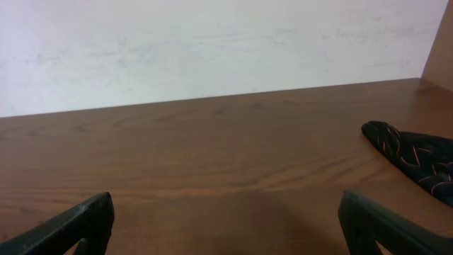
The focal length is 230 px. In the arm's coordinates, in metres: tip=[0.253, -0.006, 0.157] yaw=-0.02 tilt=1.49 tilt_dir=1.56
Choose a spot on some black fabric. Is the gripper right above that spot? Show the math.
Black fabric: pixel (419, 152)
Spot straight below the gripper: below the image
Gap right in the image ~ 0.278 m
Gap up in the image ~ 0.217 m
Image right, in the arm's axes = (cos(yaw), sin(yaw)) = (cos(-0.02), sin(-0.02)) = (1.000, -0.020)
Image up, in the arm's axes = (-sin(yaw), cos(yaw)) = (0.020, 1.000)
Move = gap right * image right + gap up * image up = 0.278 * (1.000, -0.020) + 0.217 * (0.020, 1.000) = (0.282, 0.211) m
New position = tip + move = (0.253, -0.006) + (0.282, 0.211) = (0.535, 0.205) m
Distance to move = sqrt(0.282**2 + 0.211**2) = 0.352 m
Lined up (within 0.02 m)? 0.352 >= 0.02, so no
